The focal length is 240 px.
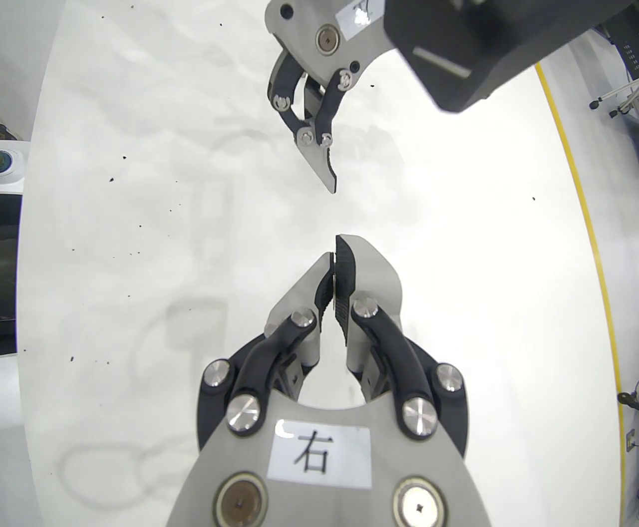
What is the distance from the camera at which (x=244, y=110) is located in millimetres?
210

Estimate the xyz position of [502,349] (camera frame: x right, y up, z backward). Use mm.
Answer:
(174, -90, -218)

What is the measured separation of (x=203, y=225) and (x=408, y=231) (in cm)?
17.6

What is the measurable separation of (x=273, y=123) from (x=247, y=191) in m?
0.07

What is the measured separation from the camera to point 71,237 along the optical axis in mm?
169

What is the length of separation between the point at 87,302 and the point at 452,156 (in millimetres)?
348

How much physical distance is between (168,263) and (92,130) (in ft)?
0.45

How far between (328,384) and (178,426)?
111 mm

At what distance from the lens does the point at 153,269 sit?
17.5cm

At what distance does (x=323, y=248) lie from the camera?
200 mm

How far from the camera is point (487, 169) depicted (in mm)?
253

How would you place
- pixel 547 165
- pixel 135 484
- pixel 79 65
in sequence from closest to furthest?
pixel 135 484 → pixel 79 65 → pixel 547 165

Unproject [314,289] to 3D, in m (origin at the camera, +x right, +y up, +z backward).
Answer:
(-0.002, -0.013, -0.091)

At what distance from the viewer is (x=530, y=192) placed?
0.26 metres

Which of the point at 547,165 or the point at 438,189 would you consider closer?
the point at 438,189

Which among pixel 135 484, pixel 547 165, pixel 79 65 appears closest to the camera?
pixel 135 484

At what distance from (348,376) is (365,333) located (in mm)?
126

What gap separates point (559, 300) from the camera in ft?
0.80

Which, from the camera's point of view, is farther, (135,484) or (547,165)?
(547,165)

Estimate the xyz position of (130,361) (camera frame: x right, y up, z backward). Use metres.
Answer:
(-0.136, -0.077, -0.161)

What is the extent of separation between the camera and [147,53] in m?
0.20

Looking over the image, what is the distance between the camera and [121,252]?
0.17 meters

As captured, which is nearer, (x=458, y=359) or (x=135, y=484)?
(x=135, y=484)
